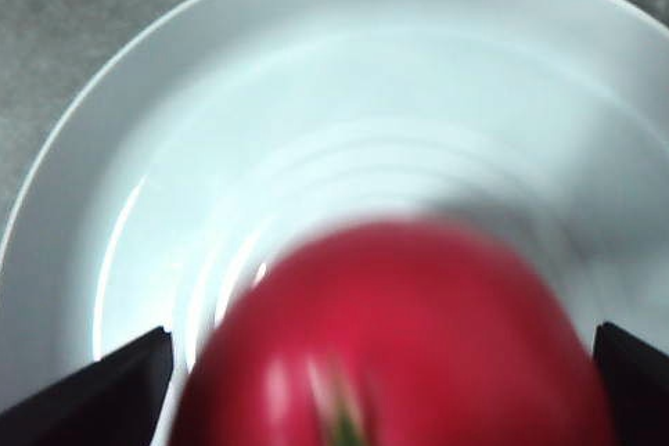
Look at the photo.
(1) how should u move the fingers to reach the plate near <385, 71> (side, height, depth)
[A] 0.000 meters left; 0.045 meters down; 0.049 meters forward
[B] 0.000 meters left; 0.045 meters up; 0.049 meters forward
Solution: B
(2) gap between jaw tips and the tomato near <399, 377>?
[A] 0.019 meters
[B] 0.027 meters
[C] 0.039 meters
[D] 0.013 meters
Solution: C
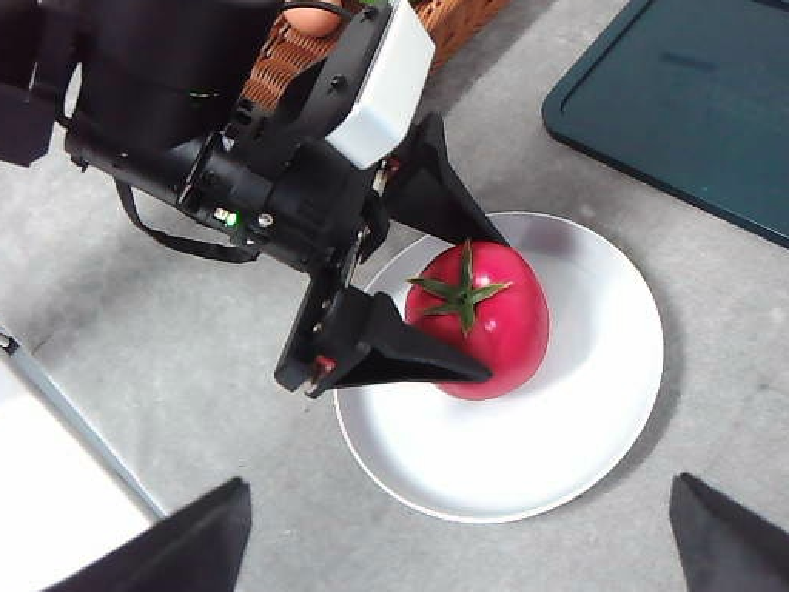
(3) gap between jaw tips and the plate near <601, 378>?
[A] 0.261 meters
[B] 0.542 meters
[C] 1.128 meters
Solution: A
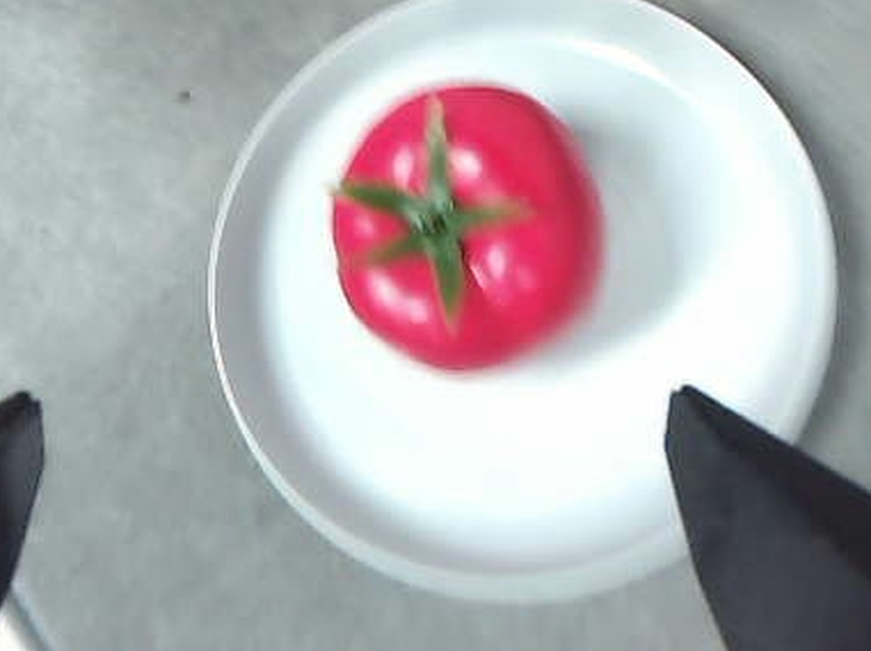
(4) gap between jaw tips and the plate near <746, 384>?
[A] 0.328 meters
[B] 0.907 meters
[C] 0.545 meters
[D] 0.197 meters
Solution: D
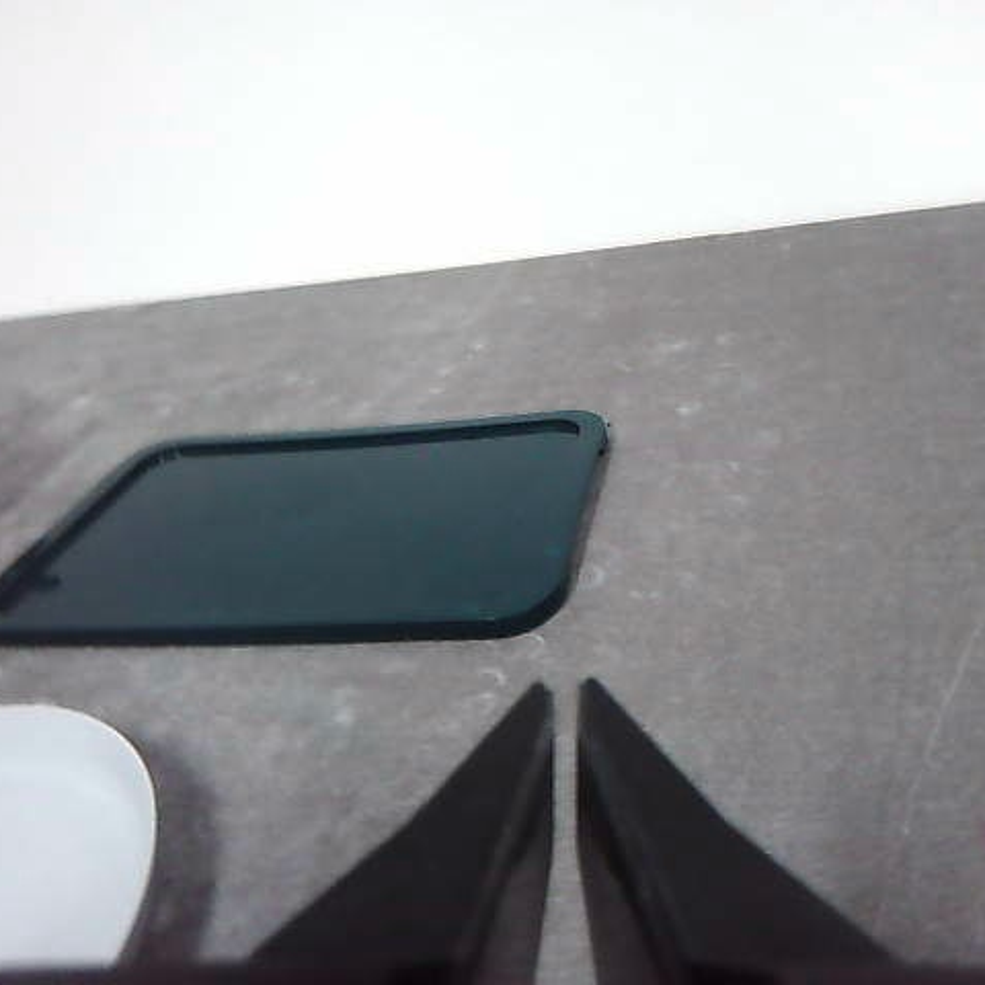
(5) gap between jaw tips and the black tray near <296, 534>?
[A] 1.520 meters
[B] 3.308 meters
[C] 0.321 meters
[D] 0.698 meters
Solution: C
